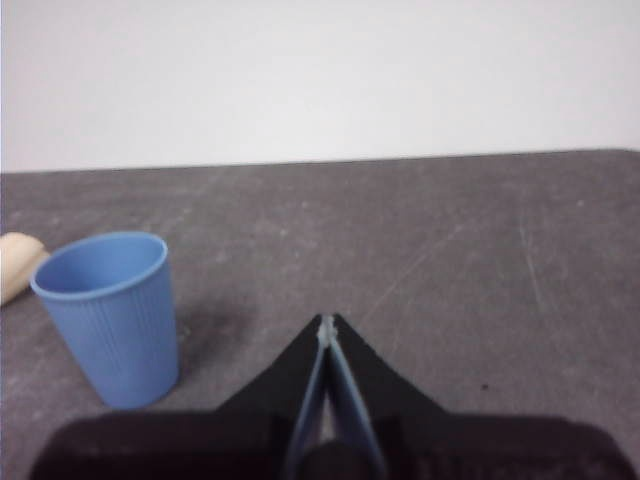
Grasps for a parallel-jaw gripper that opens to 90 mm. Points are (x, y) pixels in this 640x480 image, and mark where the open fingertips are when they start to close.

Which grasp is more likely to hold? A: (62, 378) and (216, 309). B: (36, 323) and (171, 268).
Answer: B

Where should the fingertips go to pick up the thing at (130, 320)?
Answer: [[37, 321], [178, 274]]

